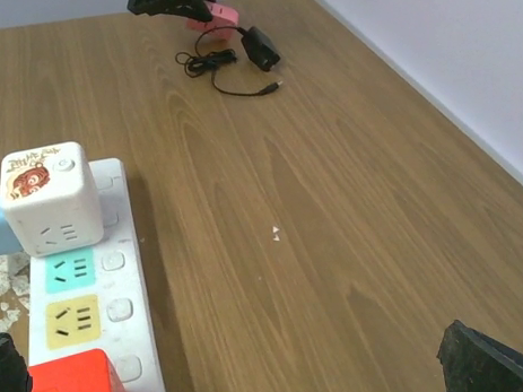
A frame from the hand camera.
(1) Estimate how far from the lens point (84, 163) is.
Solution: 12 inches
(2) Give me the range from the camera to point (340, 257).
Solution: 15 inches
(3) Estimate how far from the lens point (52, 268) is.
Solution: 12 inches
(4) I need to know which is nearer the camera, the white cube near (51, 196) or point (339, 314).
Solution: The white cube near (51, 196)
(5) For this image, is the camera closer to point (201, 26) or not, when compared with point (135, 310)?
Solution: No
(6) What's the z-distance of point (299, 348) from the camera?
Solution: 12 inches
